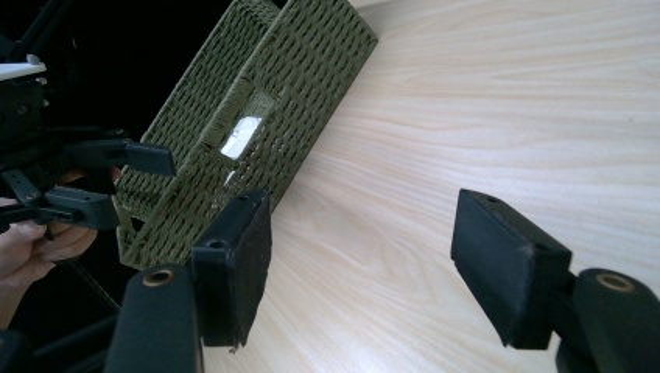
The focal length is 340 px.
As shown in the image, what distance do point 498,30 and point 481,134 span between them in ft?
0.365

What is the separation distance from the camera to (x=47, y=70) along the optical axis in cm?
90.2

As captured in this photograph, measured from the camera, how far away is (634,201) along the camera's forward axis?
185 millimetres

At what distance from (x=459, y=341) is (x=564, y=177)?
12.3 centimetres

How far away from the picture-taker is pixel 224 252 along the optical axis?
0.067 meters

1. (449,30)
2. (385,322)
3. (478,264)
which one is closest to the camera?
(478,264)

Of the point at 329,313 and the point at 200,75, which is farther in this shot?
the point at 200,75

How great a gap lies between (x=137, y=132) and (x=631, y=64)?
1.168 meters

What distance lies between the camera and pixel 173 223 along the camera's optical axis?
0.353 meters

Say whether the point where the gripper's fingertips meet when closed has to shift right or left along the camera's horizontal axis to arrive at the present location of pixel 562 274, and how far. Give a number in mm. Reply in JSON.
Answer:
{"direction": "right", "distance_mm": 38}

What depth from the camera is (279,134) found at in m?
0.395

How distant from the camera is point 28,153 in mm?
251

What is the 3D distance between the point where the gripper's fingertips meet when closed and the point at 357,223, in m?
0.206

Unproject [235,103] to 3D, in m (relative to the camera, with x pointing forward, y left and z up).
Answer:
(0.356, 0.099, 0.088)

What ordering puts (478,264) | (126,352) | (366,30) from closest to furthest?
(126,352) < (478,264) < (366,30)

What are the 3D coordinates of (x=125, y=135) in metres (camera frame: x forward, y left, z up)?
(0.290, 0.176, 0.043)

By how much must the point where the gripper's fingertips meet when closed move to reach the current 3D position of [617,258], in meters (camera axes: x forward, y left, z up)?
(0.067, -0.145, -0.032)

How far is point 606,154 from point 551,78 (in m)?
0.076

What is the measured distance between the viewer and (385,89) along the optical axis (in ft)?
1.246

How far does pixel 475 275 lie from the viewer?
89mm

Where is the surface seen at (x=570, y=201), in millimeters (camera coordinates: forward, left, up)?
(206, -148, -9)

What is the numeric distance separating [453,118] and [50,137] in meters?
0.333

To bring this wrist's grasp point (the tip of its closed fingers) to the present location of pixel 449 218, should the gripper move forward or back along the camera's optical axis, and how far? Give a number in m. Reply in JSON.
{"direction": "forward", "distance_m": 0.143}

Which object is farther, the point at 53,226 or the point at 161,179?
the point at 161,179

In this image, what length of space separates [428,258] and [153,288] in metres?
0.220

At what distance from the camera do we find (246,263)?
0.252 ft

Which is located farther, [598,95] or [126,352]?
[598,95]
